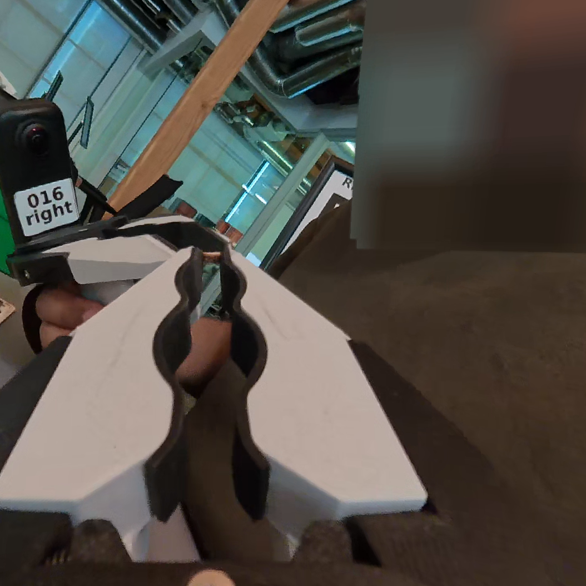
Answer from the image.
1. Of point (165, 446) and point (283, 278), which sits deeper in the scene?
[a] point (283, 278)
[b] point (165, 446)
a
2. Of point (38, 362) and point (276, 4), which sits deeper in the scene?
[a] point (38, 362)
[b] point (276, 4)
b
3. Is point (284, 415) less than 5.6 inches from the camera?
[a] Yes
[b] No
a
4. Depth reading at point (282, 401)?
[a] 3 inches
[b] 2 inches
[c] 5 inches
a
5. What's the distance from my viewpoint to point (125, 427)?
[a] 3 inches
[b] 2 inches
a
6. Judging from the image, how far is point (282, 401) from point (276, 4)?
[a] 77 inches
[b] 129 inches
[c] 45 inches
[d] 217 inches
b
